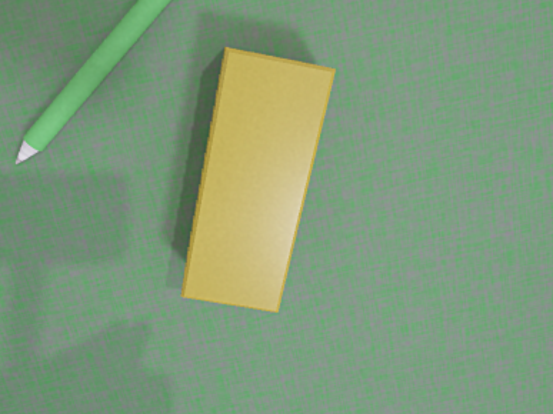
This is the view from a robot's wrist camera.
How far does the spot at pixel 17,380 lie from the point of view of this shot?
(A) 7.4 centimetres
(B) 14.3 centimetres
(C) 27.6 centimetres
C
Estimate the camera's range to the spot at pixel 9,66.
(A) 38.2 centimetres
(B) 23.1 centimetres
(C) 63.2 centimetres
B
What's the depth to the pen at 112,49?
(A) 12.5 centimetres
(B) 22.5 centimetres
B
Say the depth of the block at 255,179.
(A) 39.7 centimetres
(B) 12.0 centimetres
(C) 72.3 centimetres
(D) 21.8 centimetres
D
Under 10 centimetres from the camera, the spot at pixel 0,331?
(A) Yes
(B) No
B
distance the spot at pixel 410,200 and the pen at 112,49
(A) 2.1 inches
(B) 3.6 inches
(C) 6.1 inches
C
